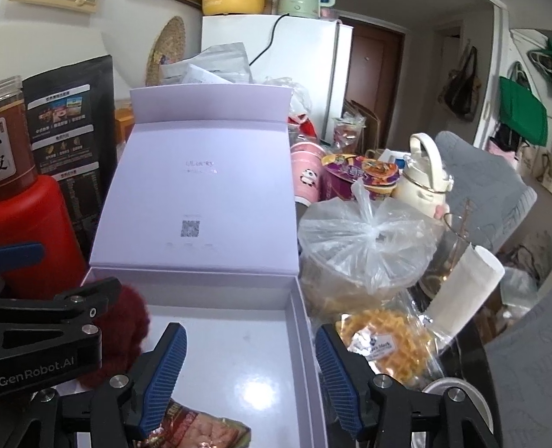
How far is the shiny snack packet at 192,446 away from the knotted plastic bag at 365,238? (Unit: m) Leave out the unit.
0.234
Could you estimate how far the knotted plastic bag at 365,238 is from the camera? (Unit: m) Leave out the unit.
0.254
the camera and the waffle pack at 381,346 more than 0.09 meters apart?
Yep.
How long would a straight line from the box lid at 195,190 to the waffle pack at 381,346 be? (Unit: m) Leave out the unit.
0.248
